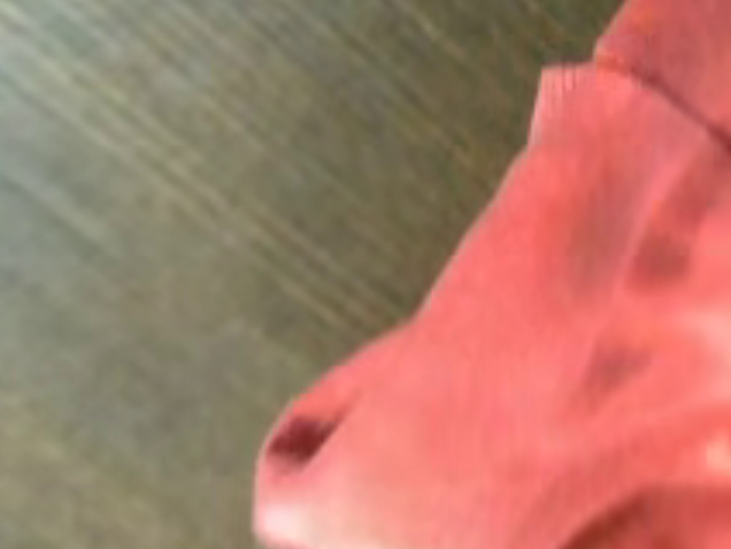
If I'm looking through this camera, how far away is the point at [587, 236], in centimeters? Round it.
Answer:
14 cm
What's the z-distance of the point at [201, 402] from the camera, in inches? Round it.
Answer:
7 in
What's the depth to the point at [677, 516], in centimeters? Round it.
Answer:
15 cm
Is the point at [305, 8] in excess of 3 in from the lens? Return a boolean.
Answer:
true
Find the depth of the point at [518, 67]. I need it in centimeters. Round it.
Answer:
14 cm
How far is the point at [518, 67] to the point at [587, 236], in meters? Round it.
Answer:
0.02 m
